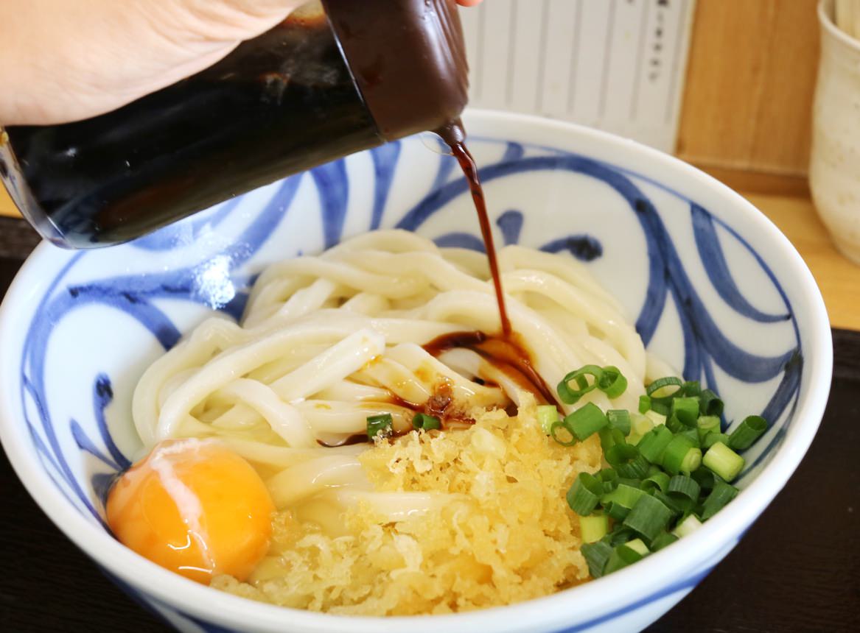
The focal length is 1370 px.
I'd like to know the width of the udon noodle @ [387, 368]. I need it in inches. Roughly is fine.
5 in
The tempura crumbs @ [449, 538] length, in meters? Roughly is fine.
0.09 m
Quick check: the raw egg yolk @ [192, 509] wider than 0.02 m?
Yes
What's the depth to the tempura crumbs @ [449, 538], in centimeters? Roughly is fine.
29 cm
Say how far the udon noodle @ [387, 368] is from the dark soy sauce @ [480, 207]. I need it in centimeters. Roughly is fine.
5 cm
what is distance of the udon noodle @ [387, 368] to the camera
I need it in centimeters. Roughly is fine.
35 cm
